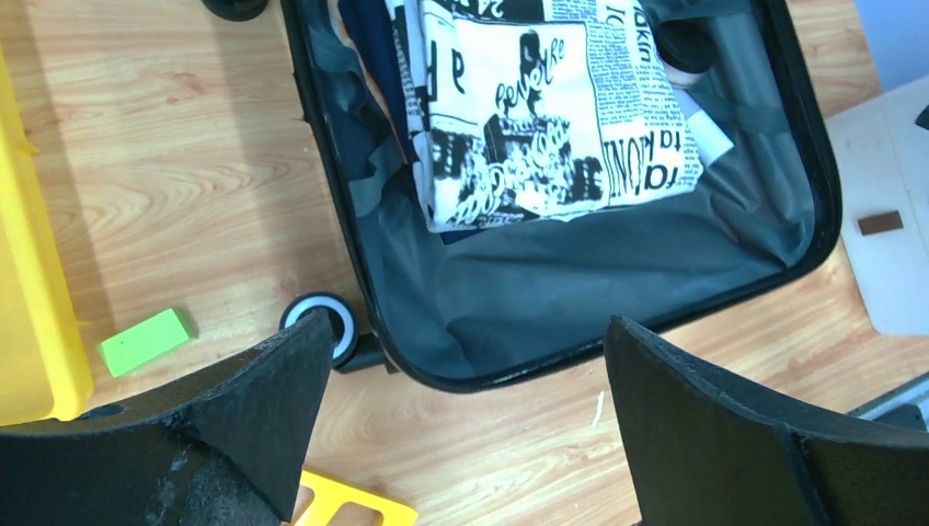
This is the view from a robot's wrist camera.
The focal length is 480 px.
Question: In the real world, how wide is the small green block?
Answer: 0.025 metres

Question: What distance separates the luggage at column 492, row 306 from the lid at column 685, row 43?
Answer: 0.298 metres

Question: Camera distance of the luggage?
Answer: 0.378 metres

